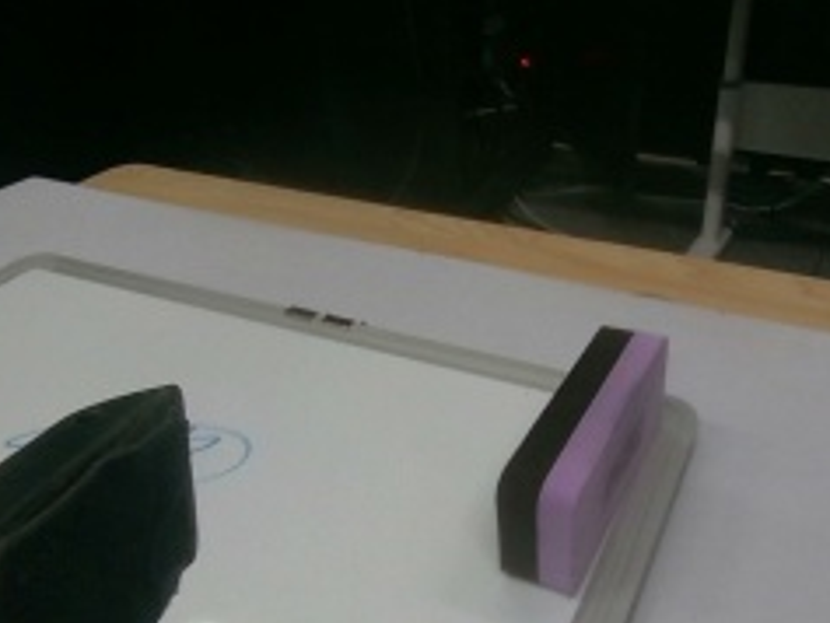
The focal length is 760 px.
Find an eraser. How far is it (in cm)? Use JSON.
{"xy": [576, 456], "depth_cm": 25.7}
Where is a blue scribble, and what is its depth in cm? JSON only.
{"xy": [222, 449], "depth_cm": 34.5}
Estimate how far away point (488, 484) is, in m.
0.320
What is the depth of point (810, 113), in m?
1.586
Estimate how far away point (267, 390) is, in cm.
37.8
